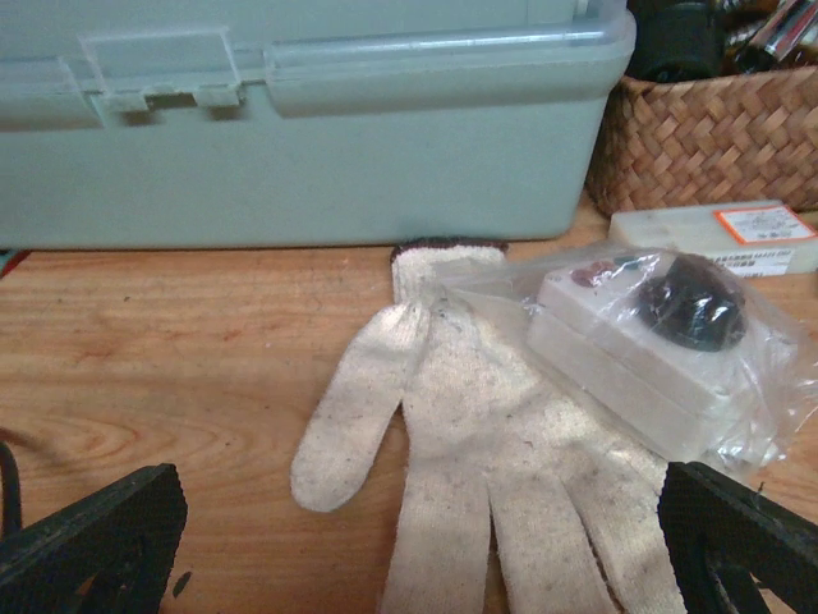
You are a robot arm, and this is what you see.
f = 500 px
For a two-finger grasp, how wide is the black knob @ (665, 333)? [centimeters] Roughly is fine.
4 cm.
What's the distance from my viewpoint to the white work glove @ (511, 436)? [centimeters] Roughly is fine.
19 cm.
